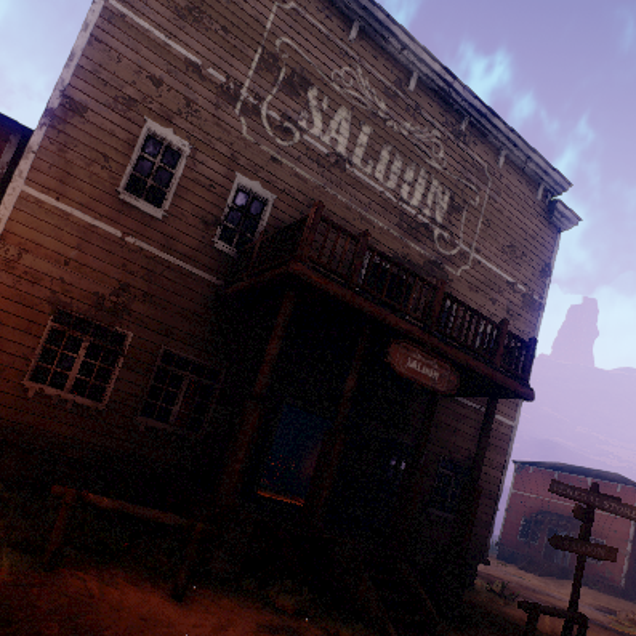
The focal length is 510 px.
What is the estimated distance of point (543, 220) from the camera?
16.8 meters

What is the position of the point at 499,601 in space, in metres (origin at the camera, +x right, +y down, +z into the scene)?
(5.05, 7.95, 13.76)

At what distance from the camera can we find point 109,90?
390 inches

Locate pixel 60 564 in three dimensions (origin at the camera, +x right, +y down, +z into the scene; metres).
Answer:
(-3.01, 2.88, 5.58)

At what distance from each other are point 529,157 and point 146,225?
11.8 meters

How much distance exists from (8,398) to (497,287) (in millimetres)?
12770

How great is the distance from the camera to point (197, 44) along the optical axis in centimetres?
1098

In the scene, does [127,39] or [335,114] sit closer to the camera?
[127,39]

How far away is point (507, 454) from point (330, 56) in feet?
38.2

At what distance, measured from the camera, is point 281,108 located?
1191 cm

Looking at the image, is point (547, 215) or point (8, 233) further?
point (547, 215)

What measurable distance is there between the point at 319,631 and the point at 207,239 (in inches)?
296

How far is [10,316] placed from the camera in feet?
28.1

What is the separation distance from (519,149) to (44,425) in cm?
1468

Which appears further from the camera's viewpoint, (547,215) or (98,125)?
(547,215)

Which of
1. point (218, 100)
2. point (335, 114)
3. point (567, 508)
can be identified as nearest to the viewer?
point (218, 100)

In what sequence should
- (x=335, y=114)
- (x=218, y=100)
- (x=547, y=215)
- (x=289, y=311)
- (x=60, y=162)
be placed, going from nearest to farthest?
(x=289, y=311)
(x=60, y=162)
(x=218, y=100)
(x=335, y=114)
(x=547, y=215)

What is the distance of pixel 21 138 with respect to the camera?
11.7 meters

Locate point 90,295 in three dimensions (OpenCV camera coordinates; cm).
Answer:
(-416, -37, 930)

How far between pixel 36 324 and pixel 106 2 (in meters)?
6.15

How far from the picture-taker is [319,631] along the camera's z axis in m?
6.13

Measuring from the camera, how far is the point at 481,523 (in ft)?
46.7

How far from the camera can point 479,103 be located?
15.1m
